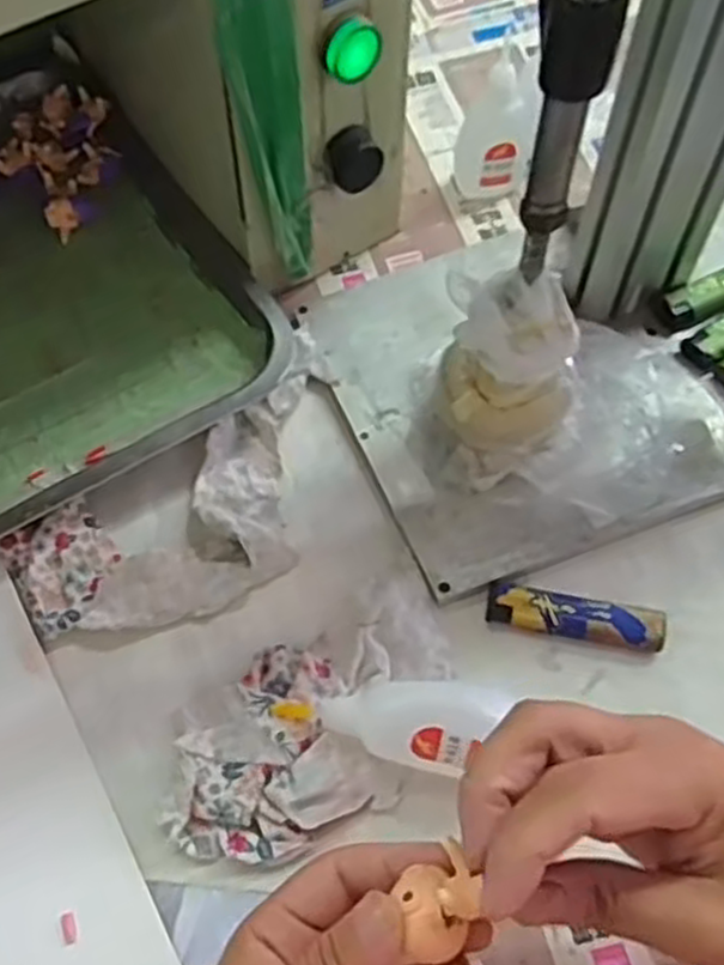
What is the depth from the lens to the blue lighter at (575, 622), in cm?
41.6
